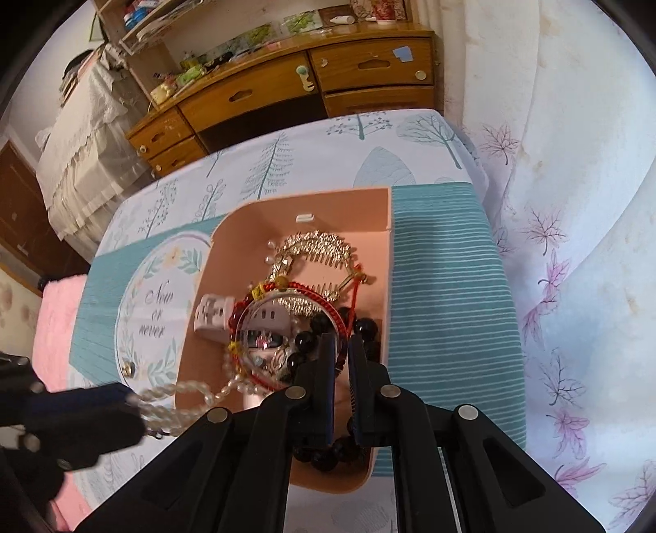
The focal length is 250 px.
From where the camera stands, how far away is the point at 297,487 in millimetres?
128

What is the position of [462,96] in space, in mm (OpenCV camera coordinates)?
(297, -448, 426)

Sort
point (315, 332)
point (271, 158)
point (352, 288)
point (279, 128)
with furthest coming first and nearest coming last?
point (279, 128), point (271, 158), point (352, 288), point (315, 332)

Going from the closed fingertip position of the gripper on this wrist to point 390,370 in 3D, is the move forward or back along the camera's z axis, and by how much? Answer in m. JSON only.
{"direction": "forward", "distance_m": 0.024}

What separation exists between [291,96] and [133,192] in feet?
2.903

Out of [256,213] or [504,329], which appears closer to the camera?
[504,329]

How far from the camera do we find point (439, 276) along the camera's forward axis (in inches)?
6.79

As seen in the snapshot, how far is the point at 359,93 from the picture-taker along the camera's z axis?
595 mm

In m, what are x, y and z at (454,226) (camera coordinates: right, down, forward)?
(0.095, -0.046, 0.187)

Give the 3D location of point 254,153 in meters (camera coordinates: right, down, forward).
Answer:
(-0.119, -0.181, 0.307)

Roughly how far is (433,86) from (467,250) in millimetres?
684

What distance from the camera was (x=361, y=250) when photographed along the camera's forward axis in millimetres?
194

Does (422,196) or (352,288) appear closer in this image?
(352,288)

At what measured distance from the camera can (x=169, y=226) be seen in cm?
28.8

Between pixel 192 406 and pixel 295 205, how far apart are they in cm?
16.4

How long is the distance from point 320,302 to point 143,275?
0.280 metres

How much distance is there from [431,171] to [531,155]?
164 mm

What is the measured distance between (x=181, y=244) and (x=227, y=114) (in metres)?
0.690

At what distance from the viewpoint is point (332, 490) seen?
8.8 cm

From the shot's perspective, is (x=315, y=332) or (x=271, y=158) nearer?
(x=315, y=332)

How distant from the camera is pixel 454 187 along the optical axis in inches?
8.05

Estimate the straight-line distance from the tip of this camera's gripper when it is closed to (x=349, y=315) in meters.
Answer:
0.039

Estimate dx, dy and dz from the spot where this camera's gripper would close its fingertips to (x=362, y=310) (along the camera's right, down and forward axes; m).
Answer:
(0.015, -0.017, 0.044)

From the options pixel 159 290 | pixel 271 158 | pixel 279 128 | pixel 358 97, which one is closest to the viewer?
pixel 159 290

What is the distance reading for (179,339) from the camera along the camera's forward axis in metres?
0.202

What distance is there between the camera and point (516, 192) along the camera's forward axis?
0.282 m

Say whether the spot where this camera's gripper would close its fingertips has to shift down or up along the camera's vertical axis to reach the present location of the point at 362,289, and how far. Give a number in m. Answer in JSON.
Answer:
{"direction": "up", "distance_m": 0.032}
